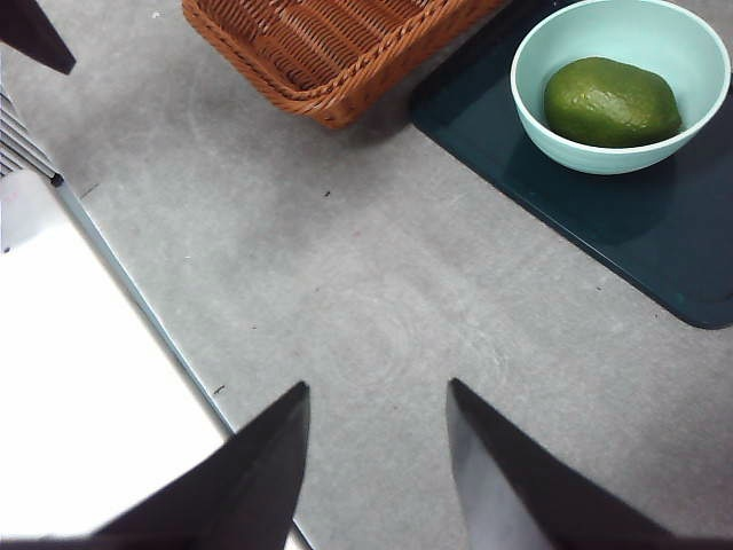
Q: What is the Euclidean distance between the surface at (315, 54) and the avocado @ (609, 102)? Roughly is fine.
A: Roughly 25cm in a straight line.
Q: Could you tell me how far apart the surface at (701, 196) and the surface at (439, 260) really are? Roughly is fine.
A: My estimate is 16cm.
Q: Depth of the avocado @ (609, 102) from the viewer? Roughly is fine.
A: I'd estimate 30cm.
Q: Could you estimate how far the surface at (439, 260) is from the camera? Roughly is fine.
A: 34cm from the camera.
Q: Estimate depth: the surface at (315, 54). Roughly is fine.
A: Looks like 44cm.
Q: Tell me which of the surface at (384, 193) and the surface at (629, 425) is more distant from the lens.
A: The surface at (384, 193) is the farther one.
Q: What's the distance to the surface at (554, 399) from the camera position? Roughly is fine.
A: Around 30cm.
